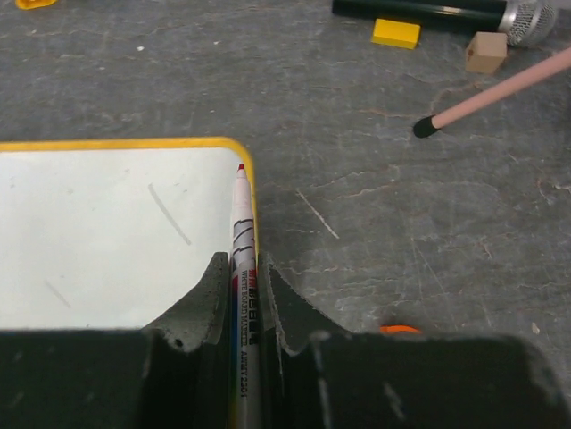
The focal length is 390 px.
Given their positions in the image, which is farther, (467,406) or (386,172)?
(386,172)

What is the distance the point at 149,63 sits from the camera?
1.539 ft

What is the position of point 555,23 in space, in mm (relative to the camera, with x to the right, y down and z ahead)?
(312, -222, 477)

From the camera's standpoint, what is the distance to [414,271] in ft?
1.30

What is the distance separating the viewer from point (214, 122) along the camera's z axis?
1.461 feet

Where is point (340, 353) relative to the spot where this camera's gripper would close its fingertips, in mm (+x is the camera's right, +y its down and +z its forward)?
(20, -6, -116)

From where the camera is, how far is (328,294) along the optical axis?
0.39 meters

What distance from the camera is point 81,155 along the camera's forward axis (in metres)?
0.25

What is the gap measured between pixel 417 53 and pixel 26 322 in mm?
511

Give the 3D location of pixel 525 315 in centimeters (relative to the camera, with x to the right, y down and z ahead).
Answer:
(22.7, 9.6, 38.6)

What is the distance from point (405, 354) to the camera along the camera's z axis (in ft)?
0.11

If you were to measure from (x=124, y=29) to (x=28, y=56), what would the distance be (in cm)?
13.2

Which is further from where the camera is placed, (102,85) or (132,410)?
(102,85)

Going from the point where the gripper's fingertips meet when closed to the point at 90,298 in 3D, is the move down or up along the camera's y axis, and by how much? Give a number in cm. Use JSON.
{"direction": "down", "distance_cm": 5.6}

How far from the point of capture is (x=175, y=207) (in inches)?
10.83

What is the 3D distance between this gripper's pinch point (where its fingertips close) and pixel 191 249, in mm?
155

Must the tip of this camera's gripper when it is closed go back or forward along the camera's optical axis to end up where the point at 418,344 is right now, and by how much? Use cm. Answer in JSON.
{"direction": "back", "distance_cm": 11.5}

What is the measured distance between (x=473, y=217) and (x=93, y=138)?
1.421ft

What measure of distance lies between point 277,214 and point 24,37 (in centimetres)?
42.3

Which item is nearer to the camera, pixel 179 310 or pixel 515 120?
pixel 179 310

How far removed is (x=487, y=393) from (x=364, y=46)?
19.50 inches

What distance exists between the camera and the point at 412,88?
45.5 centimetres

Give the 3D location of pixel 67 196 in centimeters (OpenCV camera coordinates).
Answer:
(-15.9, -1.3, 26.7)

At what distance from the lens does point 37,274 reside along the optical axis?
0.31 meters

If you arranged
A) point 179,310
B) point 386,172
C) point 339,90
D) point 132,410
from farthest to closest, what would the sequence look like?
point 339,90 → point 386,172 → point 179,310 → point 132,410

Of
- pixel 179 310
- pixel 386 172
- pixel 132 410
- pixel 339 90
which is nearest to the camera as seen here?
pixel 132 410

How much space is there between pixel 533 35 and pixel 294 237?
0.34 metres
